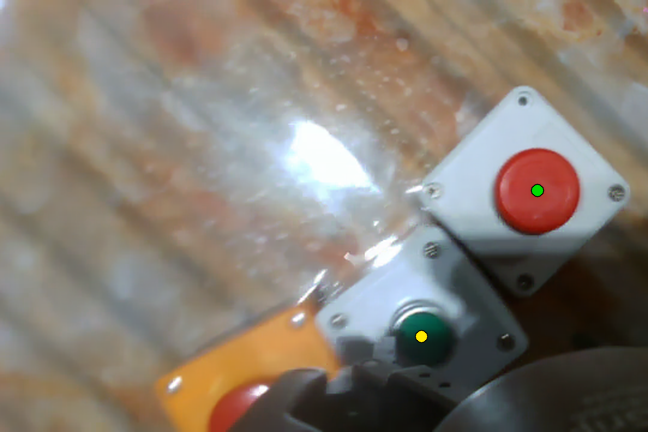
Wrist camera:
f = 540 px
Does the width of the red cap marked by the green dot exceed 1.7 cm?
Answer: yes
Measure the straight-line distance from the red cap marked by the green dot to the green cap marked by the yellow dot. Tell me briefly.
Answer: About 7.8 cm, straight-line.
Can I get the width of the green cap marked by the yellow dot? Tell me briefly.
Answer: Close to 2.5 cm.
